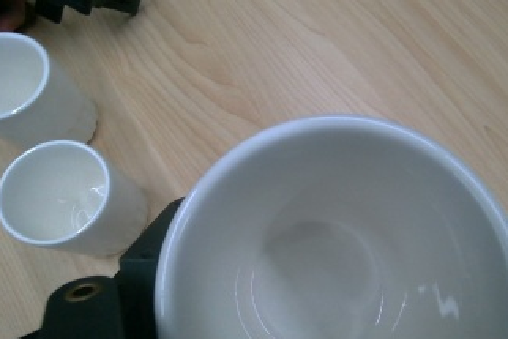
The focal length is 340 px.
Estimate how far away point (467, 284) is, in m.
0.077
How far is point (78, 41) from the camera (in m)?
0.299
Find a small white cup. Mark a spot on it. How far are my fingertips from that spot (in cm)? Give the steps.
Where the fingertips would meet: at (319, 215), depth ≈ 11.2 cm
Small white cup: at (71, 207), depth ≈ 23.8 cm
Forward = object depth − fingertip depth = 23.8 − 11.2 = 12.6 cm
Right of the fingertips ≈ -16.3 cm
Down from the fingertips ≈ 0.4 cm
Straight-line distance = √(forward² + right² + down²) = √(12.6² + (-16.3)² + 0.4²) = 20.6 cm
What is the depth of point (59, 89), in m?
0.222
